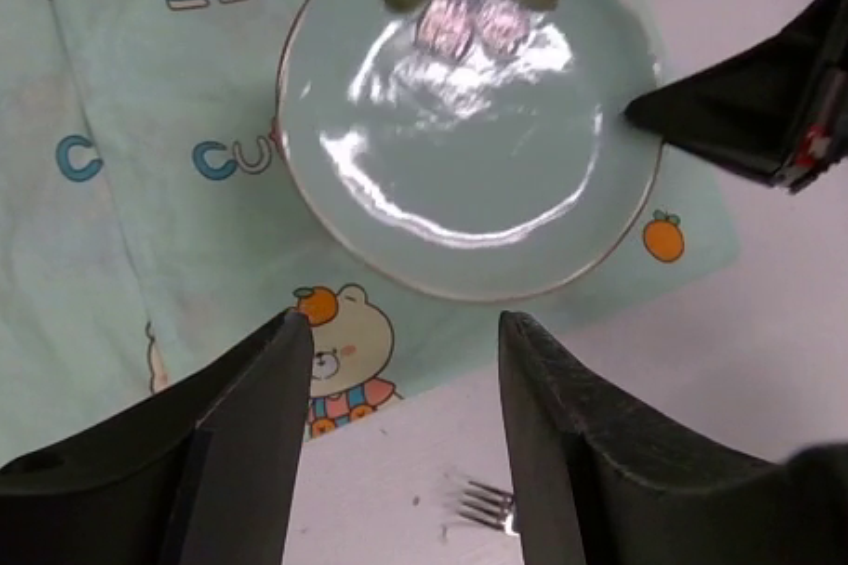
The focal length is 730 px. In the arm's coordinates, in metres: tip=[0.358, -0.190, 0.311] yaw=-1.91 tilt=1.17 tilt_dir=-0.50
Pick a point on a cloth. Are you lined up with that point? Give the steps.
Cloth: pixel (66, 201)
Where the gripper would land, going straight down: (235, 391)
Error right in the picture ~ -0.100 m
Error up in the picture ~ 0.103 m
Picture right, in the arm's axes = (cos(yaw), sin(yaw)) = (cos(-1.91), sin(-1.91)) = (-0.333, -0.943)
Picture up, in the arm's axes = (-sin(yaw), cos(yaw)) = (0.943, -0.333)
Move = error right * picture right + error up * picture up = -0.100 * (-0.333, -0.943) + 0.103 * (0.943, -0.333) = (0.130, 0.060) m
New position = tip + move = (0.358, -0.190) + (0.130, 0.060) = (0.488, -0.130) m
Length of the move = sqrt(0.130**2 + 0.060**2) = 0.143 m
Lined up (within 0.02 m)? 0.143 >= 0.02, so no
